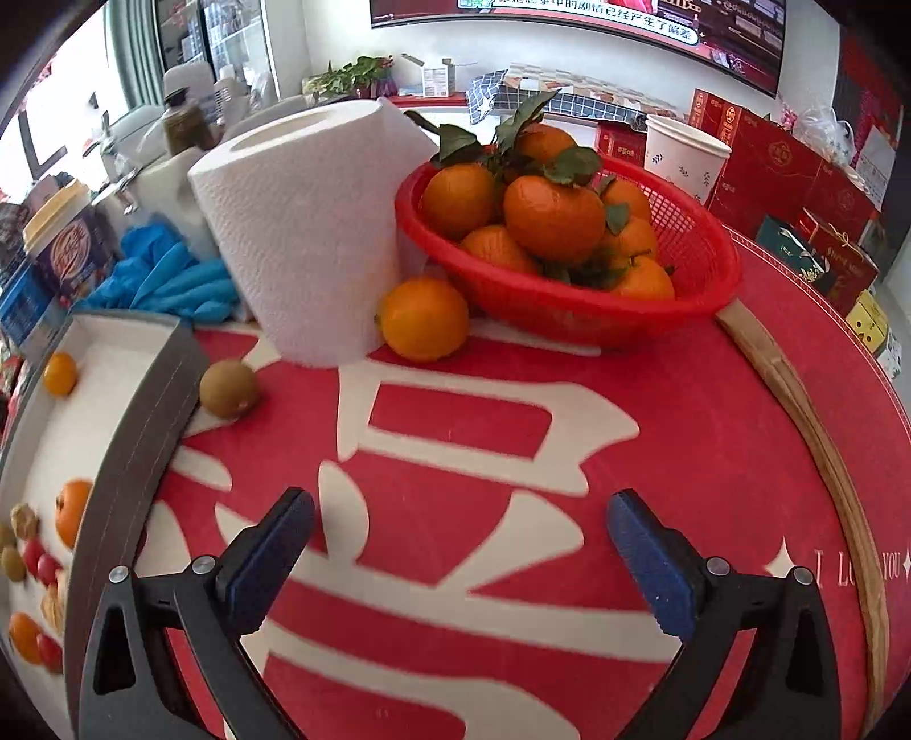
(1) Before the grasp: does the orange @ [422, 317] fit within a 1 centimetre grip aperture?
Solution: nope
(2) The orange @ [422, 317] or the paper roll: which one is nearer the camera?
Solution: the paper roll
